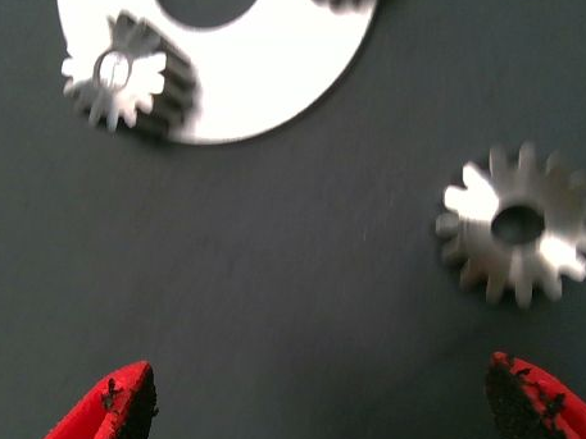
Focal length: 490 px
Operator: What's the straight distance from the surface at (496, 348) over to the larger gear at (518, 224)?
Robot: 4.7 centimeters
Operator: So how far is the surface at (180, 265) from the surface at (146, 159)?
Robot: 4.8 centimeters
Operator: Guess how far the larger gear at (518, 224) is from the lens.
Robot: 18.2 centimeters
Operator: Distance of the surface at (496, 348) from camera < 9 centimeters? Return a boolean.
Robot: false
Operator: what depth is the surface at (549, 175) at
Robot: 18.0 centimeters
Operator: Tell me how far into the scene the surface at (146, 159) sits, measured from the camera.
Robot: 21.2 centimeters
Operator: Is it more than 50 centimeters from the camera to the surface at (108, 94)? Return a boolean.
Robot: false
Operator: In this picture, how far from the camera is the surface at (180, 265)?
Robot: 20.9 centimeters
